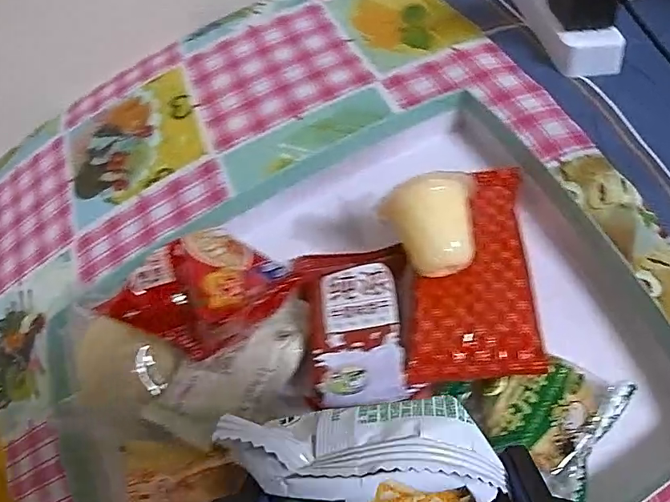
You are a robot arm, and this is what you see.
With equal real widths, which would appear wider in the image: the black adapter or the white-and-green snack pack? Answer: the white-and-green snack pack
If a horizontal line swept down the image from its top edge, which would it touch first, the pale jelly cup or the white-and-green snack pack? Answer: the pale jelly cup
If paint floods the photo upward from the bottom, does the black adapter stay clear of it longer than the white-and-green snack pack? Answer: yes
Which of the black adapter or the pale jelly cup would a wiper moving upward from the image's bottom border reach sooner? Answer: the pale jelly cup
Which horizontal direction in the image must a gripper holding the pale jelly cup go to deliver it to the black adapter, right or left? Answer: right
If a robot sorting these two by position mixed up its rule and ordered them right-to-left instead of left-to-right, which comes first, the black adapter or the pale jelly cup? Answer: the black adapter
